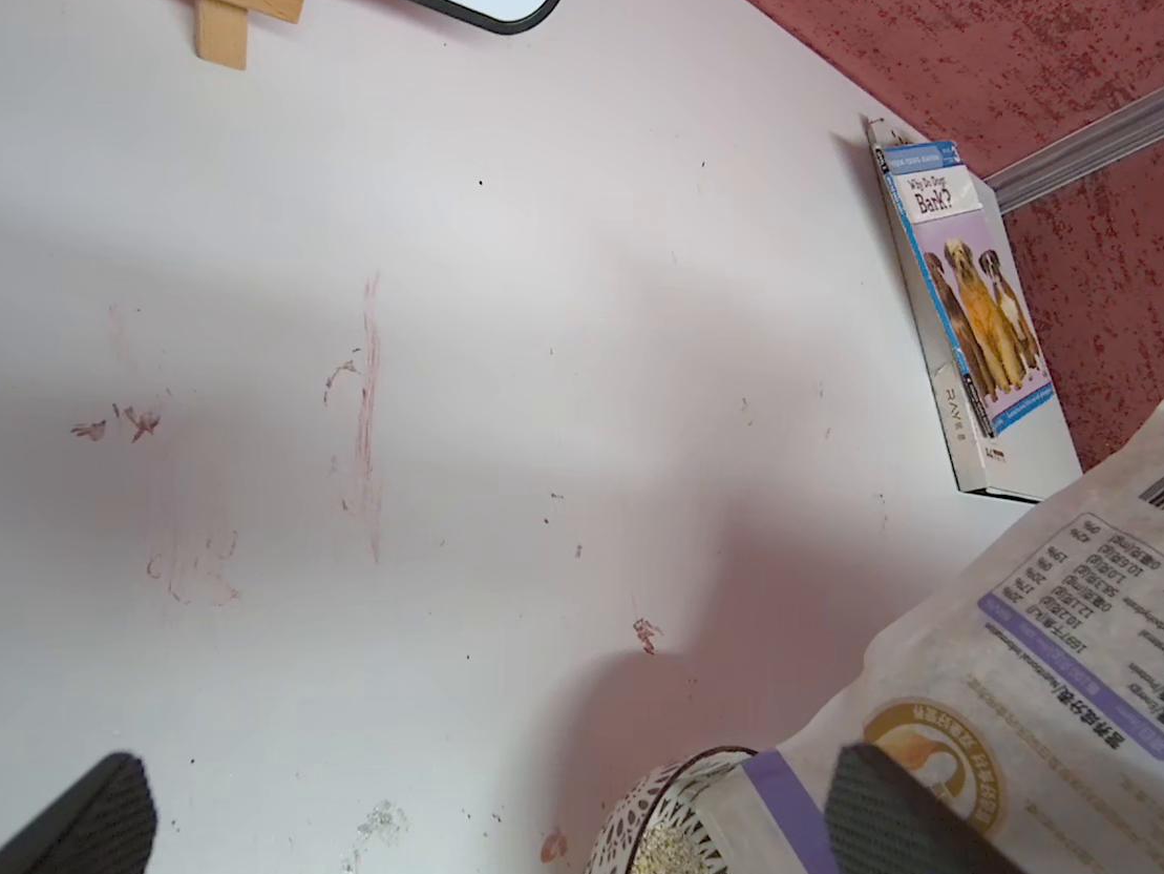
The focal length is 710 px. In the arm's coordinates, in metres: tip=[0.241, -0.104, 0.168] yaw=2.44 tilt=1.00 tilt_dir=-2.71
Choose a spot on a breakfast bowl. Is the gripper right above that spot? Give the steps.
Breakfast bowl: at (614, 856)
Going straight down, the gripper lands at: (208, 735)
Offset right in the image ≈ 0.121 m
Offset up in the image ≈ -0.034 m
Image right, in the arm's axes = (cos(yaw), sin(yaw)) = (cos(2.44), sin(2.44)) = (-0.764, 0.645)
Image up, in the arm's axes = (-sin(yaw), cos(yaw)) = (-0.645, -0.764)
Move = offset right · image right + offset up · image up = 0.121 · (-0.764, 0.645) + (-0.034) · (-0.645, -0.764) = (-0.071, 0.104) m
Goal = tip + move = (0.241, -0.104) + (-0.071, 0.104) = (0.170, 0.000) m
Length of the move = √((-0.071)² + 0.104²) = 0.126 m
Lined up (within 0.02 m)? 0.126 ≥ 0.02, so no
